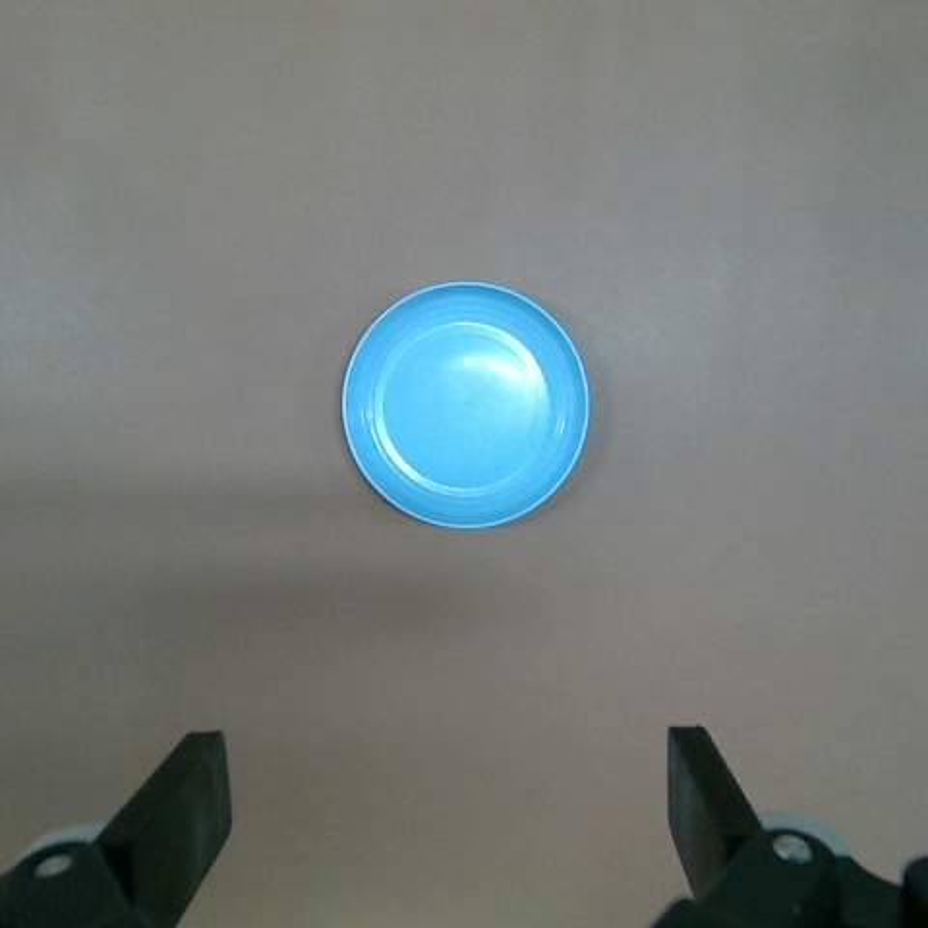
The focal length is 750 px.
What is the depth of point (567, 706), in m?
0.649
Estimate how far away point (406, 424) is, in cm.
62.0
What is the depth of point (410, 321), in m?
0.606
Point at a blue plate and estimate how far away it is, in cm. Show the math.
Position in the image: (466, 395)
Edges: (343, 405), (588, 405)
Apparent size = 588 - 343 = 245 px
Actual size ≈ 19.7 cm
Distance from the camera = focal length * actual size / apparent size = 750 * 19.7 / 245 = 60.3 cm
